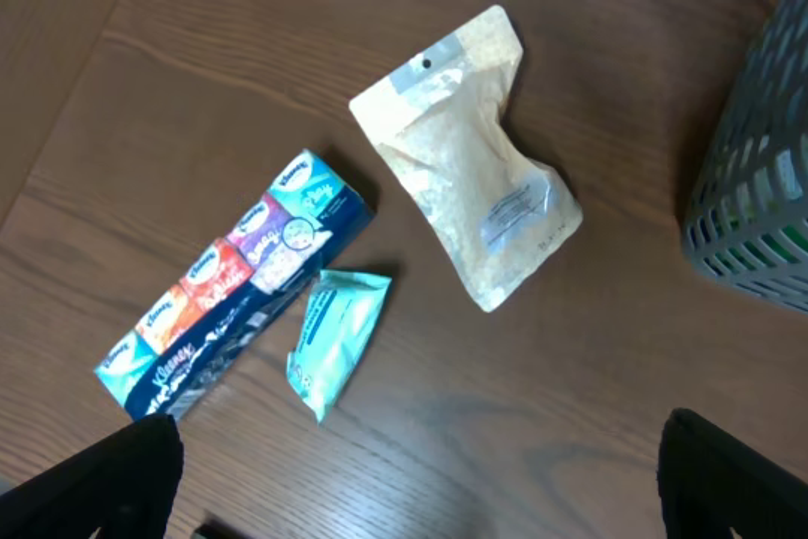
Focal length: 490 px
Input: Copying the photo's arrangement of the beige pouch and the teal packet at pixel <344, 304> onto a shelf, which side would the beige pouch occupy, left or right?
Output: right
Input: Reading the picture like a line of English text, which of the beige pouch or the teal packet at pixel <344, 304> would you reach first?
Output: the teal packet
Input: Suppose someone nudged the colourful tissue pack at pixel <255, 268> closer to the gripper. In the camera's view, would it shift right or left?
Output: right
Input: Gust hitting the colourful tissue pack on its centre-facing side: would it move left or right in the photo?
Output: left
